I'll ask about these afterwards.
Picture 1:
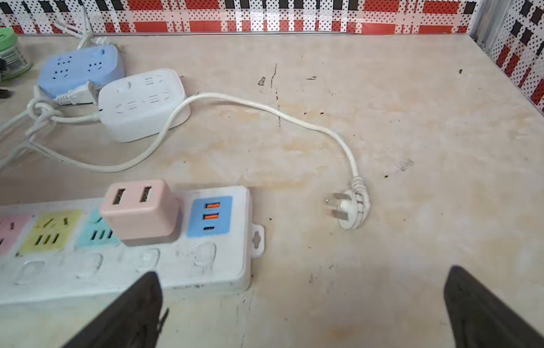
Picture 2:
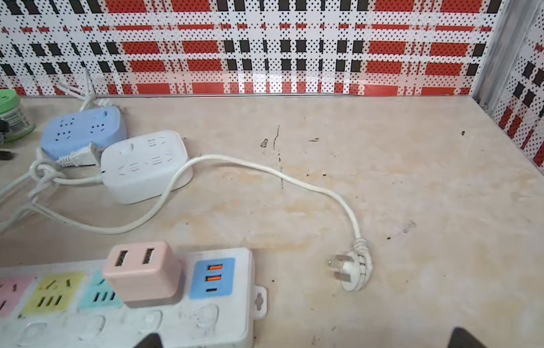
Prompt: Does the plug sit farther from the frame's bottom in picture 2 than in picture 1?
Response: no

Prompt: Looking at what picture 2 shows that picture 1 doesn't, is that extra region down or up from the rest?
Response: up

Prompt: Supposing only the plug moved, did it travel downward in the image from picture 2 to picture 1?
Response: no

